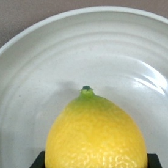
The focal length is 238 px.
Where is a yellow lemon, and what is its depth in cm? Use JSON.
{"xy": [96, 139], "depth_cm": 12.6}
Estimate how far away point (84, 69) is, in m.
0.165
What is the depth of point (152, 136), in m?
0.177
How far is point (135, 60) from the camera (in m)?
0.167
